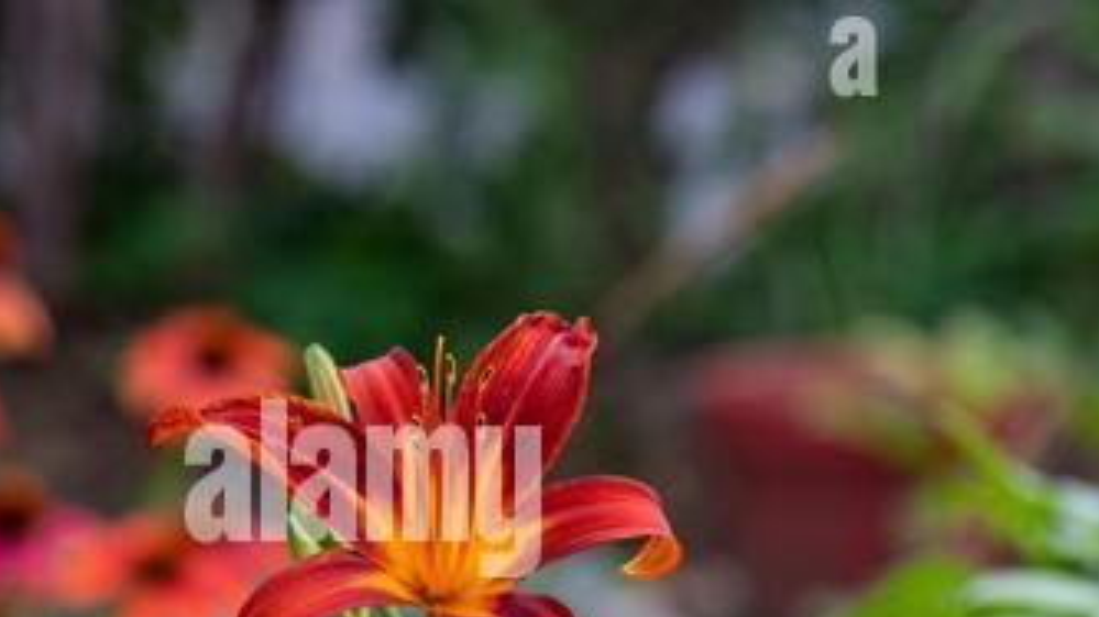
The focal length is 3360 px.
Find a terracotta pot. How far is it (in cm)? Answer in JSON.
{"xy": [790, 473], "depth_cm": 286.6}
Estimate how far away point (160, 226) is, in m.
4.078
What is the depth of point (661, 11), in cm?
373.0
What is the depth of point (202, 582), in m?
1.358
